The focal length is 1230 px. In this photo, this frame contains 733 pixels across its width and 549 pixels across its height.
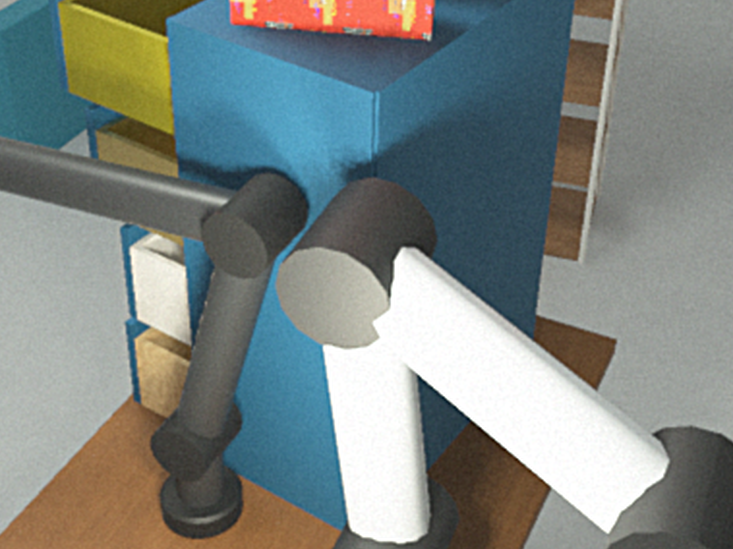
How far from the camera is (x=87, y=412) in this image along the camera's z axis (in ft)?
8.846

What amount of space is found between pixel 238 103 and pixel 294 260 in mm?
248

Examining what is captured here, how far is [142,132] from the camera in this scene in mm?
1461

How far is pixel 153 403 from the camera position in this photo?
5.326 ft

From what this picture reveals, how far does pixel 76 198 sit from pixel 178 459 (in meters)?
0.329

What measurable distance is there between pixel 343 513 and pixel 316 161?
0.476 metres

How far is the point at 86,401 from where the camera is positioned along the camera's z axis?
2.724 m

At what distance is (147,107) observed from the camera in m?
1.330

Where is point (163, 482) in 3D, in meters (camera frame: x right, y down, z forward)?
(-0.249, 0.254, 1.549)

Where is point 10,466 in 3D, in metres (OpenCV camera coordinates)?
(-0.721, 0.387, 2.571)

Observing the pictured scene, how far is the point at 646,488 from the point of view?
3.069 feet

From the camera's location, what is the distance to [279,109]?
119.0cm

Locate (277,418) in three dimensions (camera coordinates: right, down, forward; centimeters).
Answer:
(-10.3, 16.6, 145.1)

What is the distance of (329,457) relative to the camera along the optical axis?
1.429 metres

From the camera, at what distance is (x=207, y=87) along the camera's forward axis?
1234 mm
